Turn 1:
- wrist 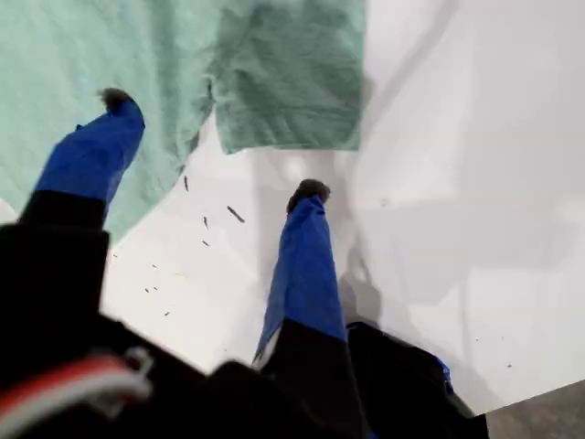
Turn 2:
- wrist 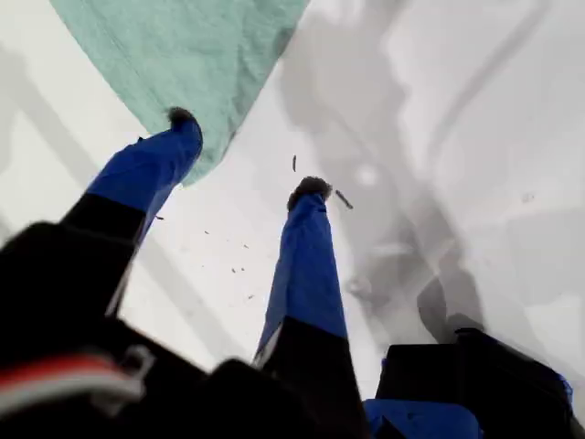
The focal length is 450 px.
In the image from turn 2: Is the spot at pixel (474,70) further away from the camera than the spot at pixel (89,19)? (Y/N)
N.
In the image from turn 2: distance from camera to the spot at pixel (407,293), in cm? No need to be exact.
29
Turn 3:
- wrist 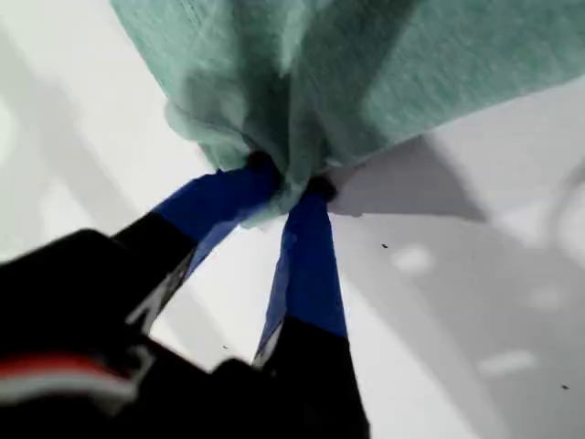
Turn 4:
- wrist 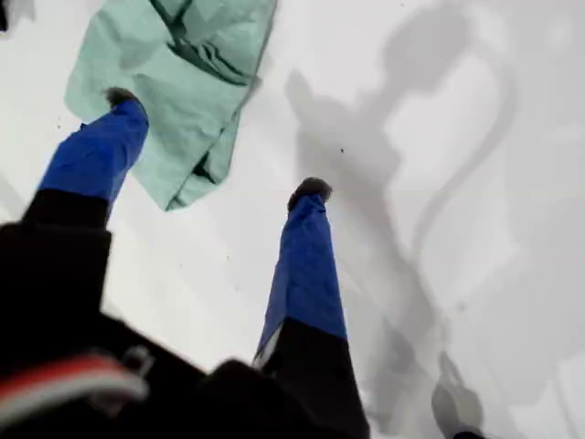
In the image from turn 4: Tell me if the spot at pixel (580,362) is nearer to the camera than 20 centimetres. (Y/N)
N.
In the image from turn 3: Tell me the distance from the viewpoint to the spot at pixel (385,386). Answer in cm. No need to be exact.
18
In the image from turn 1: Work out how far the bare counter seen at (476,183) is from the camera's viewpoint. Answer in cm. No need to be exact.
23
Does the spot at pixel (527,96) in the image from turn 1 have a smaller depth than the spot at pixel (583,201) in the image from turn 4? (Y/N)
Y.
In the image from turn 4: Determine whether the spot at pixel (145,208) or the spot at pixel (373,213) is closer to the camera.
spot at pixel (373,213)
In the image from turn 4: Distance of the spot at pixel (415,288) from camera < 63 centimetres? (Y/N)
Y.
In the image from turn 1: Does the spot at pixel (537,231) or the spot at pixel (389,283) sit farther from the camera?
spot at pixel (389,283)
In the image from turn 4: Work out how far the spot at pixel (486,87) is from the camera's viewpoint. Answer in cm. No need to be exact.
26
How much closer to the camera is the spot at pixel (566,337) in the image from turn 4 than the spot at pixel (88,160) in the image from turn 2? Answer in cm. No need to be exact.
8
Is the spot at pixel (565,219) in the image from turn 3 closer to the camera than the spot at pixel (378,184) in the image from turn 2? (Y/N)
Y.
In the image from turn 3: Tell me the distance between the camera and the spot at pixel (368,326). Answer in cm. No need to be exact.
17
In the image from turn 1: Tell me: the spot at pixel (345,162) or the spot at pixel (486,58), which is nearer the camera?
spot at pixel (486,58)
